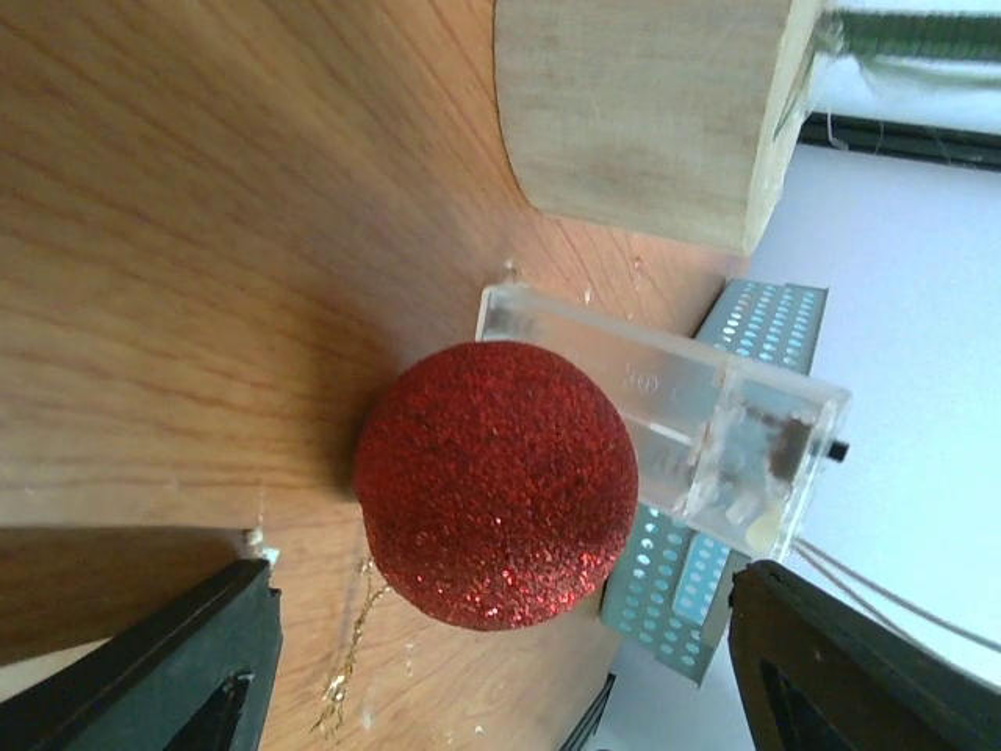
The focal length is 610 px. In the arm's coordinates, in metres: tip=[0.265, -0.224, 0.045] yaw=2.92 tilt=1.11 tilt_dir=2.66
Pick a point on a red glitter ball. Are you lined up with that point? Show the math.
Red glitter ball: at (498, 476)
Going straight down, the gripper lands at: (504, 601)
Error right in the image ~ 0.006 m
Error up in the image ~ 0.021 m
Image right, in the arm's axes = (cos(yaw), sin(yaw)) = (cos(2.92), sin(2.92)) = (-0.976, 0.220)
Image up, in the arm's axes = (-sin(yaw), cos(yaw)) = (-0.220, -0.976)
Move = error right * image right + error up * image up = 0.006 * (-0.976, 0.220) + 0.021 * (-0.220, -0.976) = (-0.010, -0.019) m
New position = tip + move = (0.265, -0.224) + (-0.010, -0.019) = (0.255, -0.243) m
Distance to move = sqrt((-0.010)**2 + (-0.019)**2) = 0.021 m
Lined up (within 0.02 m)? 0.021 >= 0.02, so no
